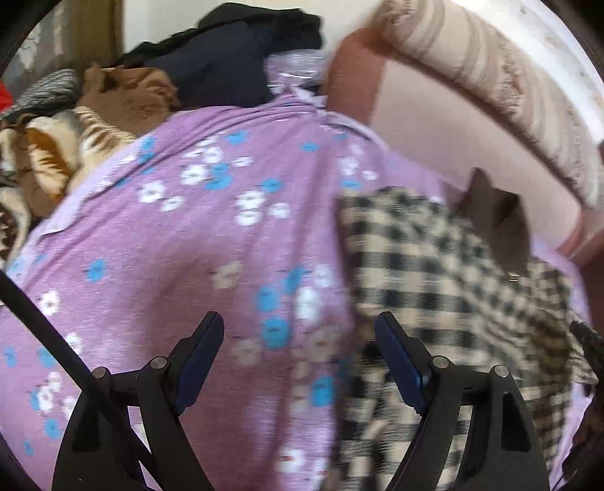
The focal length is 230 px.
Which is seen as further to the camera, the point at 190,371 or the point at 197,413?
the point at 197,413

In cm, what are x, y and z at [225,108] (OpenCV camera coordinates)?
(-10.3, -20.1, 26.8)

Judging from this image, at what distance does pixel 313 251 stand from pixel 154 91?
326mm

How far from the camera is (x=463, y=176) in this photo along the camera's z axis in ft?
1.127

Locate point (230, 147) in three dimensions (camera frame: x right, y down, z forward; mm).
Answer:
(-81, -122, 240)

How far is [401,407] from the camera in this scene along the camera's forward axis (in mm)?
109

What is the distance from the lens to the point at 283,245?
18.6cm

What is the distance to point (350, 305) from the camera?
0.164 metres

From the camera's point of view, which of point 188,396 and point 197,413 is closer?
point 188,396

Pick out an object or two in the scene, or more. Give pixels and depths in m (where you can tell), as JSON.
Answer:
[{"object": "purple sheet", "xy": [170, 246], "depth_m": 0.168}, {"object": "brown patterned blanket", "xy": [49, 159]}, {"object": "checked garment", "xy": [434, 264], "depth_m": 0.160}]

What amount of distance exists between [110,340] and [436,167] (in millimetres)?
505

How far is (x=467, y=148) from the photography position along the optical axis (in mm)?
310

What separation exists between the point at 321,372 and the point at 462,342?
0.327 feet

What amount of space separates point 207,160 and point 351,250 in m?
0.177

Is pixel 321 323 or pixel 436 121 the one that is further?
pixel 436 121

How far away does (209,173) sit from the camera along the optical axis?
219mm

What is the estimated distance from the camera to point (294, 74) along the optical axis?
13.97 inches

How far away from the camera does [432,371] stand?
0.064 meters
